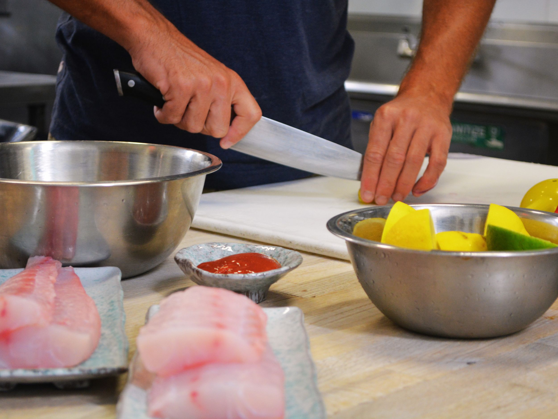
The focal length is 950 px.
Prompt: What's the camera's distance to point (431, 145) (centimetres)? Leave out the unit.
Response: 135.0

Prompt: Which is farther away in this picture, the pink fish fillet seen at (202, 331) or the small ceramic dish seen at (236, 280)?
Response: small ceramic dish

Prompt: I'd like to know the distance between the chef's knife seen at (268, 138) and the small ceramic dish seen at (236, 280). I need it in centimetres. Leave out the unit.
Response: 42.8

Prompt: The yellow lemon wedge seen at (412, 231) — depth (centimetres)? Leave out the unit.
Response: 80.0

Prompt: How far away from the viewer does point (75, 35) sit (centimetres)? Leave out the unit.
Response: 131.6

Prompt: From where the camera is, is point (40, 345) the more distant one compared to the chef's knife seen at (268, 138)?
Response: No.

